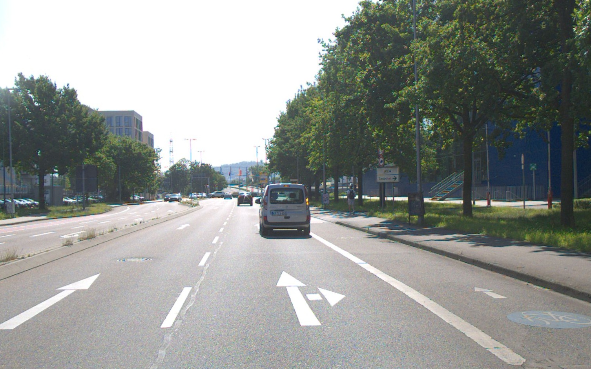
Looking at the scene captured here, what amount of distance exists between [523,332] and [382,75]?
24.9 m

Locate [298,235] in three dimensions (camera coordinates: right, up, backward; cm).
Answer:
(12, -172, -2259)

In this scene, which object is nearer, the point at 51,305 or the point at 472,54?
the point at 51,305

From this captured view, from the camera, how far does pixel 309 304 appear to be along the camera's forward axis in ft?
27.8

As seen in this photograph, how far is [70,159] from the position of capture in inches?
2601

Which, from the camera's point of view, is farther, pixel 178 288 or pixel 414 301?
pixel 178 288

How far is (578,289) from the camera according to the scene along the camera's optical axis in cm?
897

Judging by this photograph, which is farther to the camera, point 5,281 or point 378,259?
point 378,259

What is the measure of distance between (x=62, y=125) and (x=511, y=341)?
64.1 metres

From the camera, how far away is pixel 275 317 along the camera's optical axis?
25.3 ft

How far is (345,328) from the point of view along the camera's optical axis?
711cm

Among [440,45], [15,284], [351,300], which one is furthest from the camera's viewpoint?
[440,45]

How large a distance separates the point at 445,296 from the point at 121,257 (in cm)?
862

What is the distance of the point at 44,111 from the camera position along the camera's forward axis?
70.1m

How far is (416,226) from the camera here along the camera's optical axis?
24291mm

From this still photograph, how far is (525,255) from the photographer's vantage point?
42.8 feet

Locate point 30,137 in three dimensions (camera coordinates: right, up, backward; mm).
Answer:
(-26161, 4461, -63061)

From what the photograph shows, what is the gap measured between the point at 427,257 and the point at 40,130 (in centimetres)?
5764

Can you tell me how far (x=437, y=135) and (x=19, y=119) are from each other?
4657 centimetres

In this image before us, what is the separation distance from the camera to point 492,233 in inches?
733

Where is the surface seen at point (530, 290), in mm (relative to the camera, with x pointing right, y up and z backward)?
(3535, -1514, -9459)

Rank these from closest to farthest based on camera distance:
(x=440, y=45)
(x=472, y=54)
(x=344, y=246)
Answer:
(x=344, y=246) < (x=472, y=54) < (x=440, y=45)

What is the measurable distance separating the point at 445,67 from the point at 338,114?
2956 centimetres
